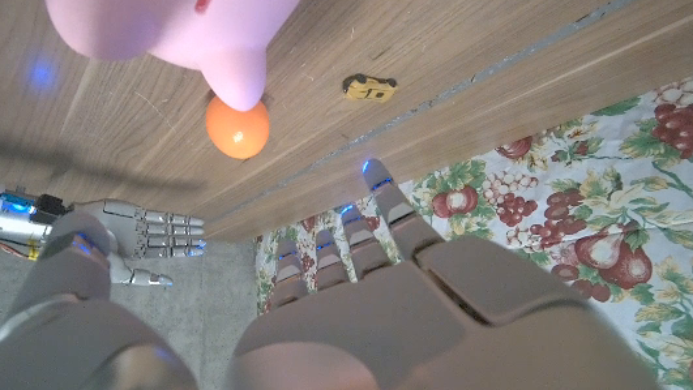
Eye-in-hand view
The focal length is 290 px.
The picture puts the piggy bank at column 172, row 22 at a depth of 0.131 meters.
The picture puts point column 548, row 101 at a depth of 0.491 meters.
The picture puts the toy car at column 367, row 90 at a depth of 0.370 meters.
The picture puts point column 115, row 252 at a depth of 0.407 meters.
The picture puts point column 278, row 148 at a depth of 0.493 meters.
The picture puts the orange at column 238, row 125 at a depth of 0.323 meters.
